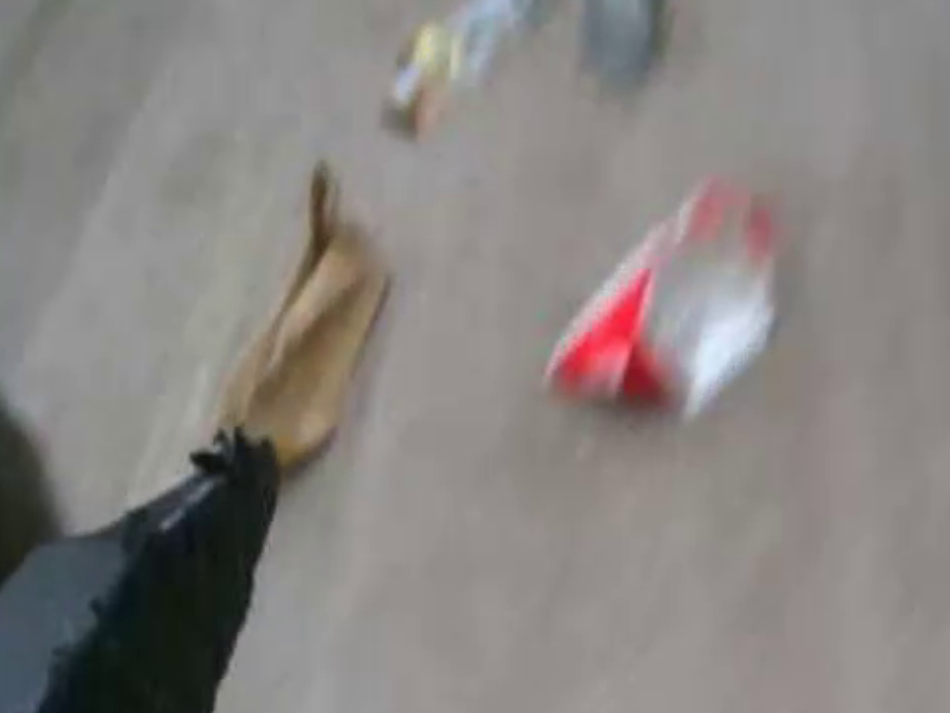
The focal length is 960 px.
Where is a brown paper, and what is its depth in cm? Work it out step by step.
Pixel: (287, 392)
Opposite edges: (278, 306), (364, 341)
Apparent size = √((364 − 278)² + (341 − 306)²) = 93 px
Actual size ≈ 6.1 cm
Distance = focal length × actual size / apparent size = 960 × 6.1 / 93 = 63.0 cm
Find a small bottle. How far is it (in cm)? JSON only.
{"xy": [623, 32], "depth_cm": 77.0}
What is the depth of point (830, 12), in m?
0.796
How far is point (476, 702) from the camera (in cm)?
52.7
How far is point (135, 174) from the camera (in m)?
0.858
